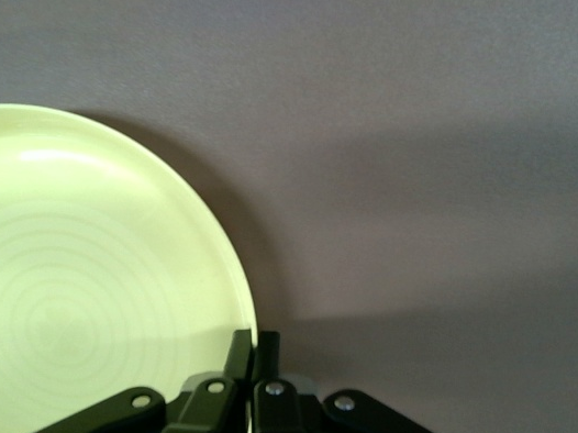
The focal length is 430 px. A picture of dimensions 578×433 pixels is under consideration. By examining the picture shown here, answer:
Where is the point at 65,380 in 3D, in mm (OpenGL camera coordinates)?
(-94, -69, -179)

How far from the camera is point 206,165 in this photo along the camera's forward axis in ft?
0.524

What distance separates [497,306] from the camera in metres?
0.160

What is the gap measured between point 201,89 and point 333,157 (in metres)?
0.054

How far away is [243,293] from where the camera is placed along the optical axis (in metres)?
0.157

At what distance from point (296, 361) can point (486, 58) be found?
0.132m

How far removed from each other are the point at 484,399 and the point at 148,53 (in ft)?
0.604

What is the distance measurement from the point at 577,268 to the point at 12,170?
8.47 inches

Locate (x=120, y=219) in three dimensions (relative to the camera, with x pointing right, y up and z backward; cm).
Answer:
(-6.4, -0.1, -16.2)

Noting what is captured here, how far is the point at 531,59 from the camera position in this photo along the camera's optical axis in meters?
0.142

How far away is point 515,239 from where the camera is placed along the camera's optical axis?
0.506ft

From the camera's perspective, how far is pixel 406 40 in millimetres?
144

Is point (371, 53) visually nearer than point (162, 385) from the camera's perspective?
Yes

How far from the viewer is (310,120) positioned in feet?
0.501

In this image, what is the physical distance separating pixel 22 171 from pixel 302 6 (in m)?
0.123

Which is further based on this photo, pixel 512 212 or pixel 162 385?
pixel 162 385

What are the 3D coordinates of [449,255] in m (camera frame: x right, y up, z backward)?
(0.059, -0.014, -0.158)

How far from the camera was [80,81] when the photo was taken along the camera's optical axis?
158mm

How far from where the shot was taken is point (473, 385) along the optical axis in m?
0.167
